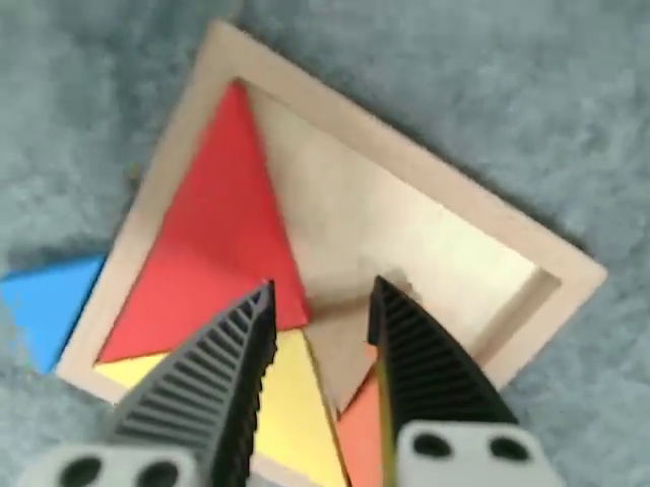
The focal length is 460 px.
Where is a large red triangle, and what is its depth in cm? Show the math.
Position in the image: (218, 245)
Opposite edges: (165, 220), (301, 284)
Span in pixels = sqrt((301 - 165)^2 + (284 - 220)^2) = 150 px
True span ≈ 4.0 cm
Distance from the camera = focal length * true span / span in pixels = 460 * 4.0 / 150 = 12.3 cm
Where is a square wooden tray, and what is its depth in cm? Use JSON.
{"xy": [438, 172], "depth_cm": 11.7}
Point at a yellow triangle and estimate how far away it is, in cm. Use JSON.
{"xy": [289, 397], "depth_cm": 14.2}
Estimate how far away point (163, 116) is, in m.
0.118
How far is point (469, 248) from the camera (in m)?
0.127
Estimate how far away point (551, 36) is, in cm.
10.7
